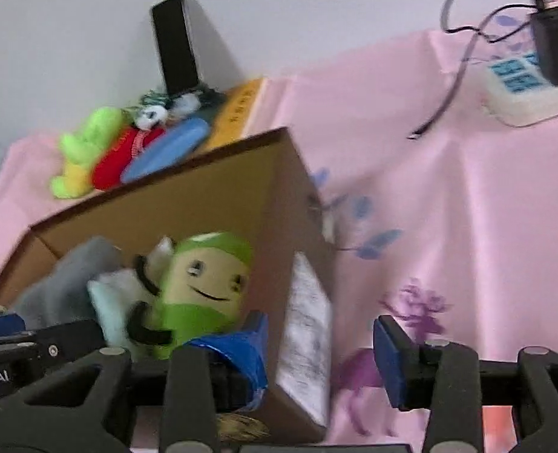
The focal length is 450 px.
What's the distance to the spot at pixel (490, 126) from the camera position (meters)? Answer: 0.404 m
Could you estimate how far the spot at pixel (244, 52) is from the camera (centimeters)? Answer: 71.6 cm
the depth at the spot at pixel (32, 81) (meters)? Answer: 0.815 m
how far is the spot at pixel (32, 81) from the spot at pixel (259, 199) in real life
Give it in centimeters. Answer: 71.6 cm
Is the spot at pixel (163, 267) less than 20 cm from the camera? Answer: No
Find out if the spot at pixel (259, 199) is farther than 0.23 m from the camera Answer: Yes
